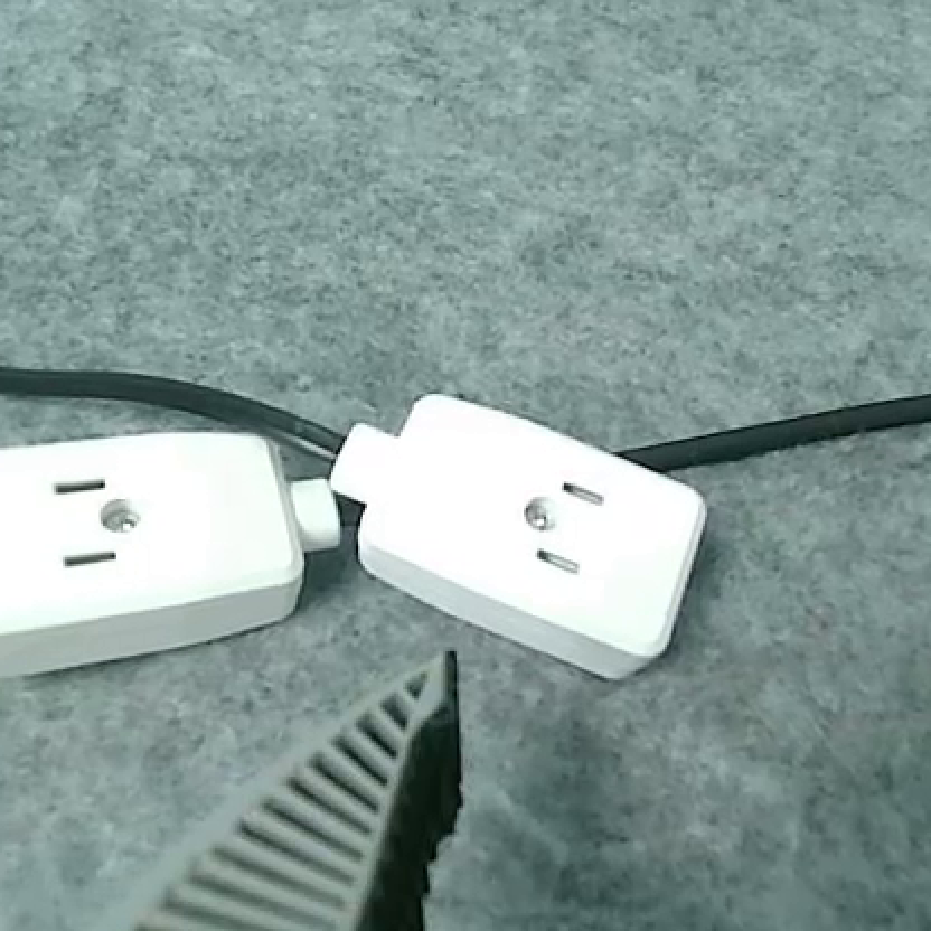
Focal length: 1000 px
(1) How much length does the tilted outlet block located at 531,533 have?
A: 5.2 centimeters B: 7.9 centimeters
Solution: A
(2) Depth of the straight-lying outlet block located at 106,542 from the viewer?
A: 25.3 centimeters B: 13.1 centimeters C: 6.8 centimeters D: 3.5 centimeters
Solution: B
(3) Not the length, the width: how wide is the tilted outlet block located at 531,533?
A: 8.9 centimeters B: 15.4 centimeters C: 5.1 centimeters D: 2.9 centimeters
Solution: D
